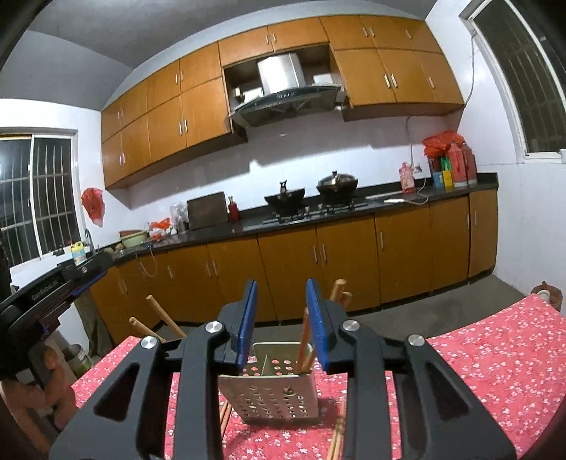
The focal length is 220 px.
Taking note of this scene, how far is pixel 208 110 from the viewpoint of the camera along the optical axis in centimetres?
148.5

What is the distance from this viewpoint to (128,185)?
80.98 inches

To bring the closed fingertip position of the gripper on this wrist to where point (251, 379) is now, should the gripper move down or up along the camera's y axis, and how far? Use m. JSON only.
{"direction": "down", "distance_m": 0.141}

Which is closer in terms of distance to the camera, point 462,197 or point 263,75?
point 462,197

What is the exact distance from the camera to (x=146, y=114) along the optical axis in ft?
5.122

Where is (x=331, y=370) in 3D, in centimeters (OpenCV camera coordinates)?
(1.9, 5.3, 6.9)

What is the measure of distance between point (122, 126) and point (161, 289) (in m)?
1.707

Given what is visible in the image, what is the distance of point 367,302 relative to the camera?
1403 millimetres

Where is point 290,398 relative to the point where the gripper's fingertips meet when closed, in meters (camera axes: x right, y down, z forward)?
(0.010, 0.180, 0.091)

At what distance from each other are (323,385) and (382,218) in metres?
1.158

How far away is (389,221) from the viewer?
126.6 centimetres

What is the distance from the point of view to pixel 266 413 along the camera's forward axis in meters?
0.237

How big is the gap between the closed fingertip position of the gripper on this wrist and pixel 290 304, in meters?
1.437

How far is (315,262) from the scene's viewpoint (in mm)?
1386

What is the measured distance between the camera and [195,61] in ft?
4.592

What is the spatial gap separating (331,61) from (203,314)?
2373 millimetres

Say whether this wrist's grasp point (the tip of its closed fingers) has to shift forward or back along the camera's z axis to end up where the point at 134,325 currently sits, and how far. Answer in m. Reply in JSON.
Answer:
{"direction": "forward", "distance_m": 0.037}

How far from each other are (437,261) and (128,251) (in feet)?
8.367

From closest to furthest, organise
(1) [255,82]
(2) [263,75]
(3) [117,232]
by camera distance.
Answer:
(2) [263,75] < (1) [255,82] < (3) [117,232]

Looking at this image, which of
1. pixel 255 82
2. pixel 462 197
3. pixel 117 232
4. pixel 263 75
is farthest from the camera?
pixel 117 232

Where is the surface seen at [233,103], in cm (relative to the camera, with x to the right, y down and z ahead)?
(-41.2, -105.9, 157.4)

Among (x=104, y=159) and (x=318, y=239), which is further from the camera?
(x=104, y=159)

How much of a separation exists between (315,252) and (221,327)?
1.319m

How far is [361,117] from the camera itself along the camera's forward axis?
1615 mm

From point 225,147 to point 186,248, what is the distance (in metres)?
0.970

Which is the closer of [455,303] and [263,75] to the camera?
[455,303]

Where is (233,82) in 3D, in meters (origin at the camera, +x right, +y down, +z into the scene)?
(-0.453, -1.355, 1.638)
